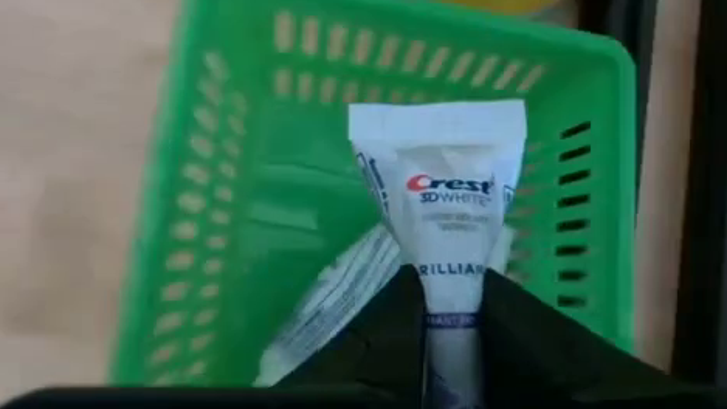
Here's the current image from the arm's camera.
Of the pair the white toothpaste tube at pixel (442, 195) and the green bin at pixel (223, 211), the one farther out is the green bin.
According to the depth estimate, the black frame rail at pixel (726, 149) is 18.8 centimetres from the camera.
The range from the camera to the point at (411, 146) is 10.0 centimetres.
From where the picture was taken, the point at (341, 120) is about 17.4 centimetres away.
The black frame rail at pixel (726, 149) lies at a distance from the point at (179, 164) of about 19.6 centimetres.
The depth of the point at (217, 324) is 15.9 centimetres.
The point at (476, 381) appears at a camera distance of 8.4 centimetres.
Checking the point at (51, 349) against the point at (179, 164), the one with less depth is the point at (179, 164).
